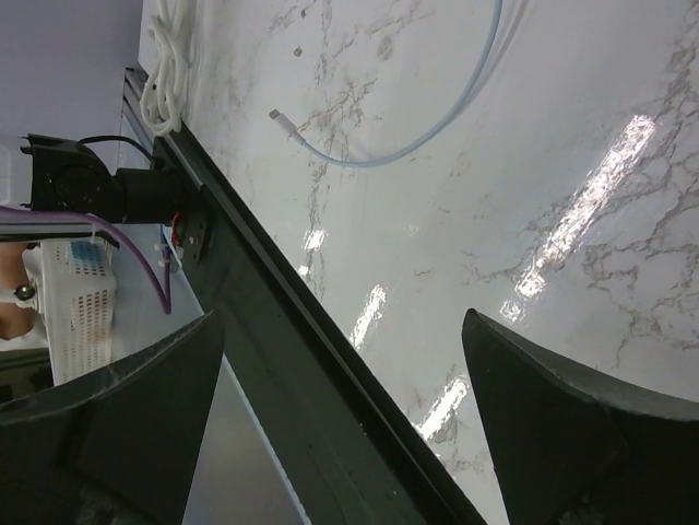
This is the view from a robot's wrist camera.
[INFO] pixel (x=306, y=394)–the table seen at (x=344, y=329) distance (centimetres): 7
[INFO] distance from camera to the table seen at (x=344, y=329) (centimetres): 29
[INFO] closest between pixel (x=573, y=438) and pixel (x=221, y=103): pixel (x=573, y=438)
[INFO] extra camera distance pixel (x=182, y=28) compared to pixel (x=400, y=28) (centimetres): 22
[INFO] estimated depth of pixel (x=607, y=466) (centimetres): 7
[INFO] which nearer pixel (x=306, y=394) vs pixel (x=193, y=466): pixel (x=193, y=466)
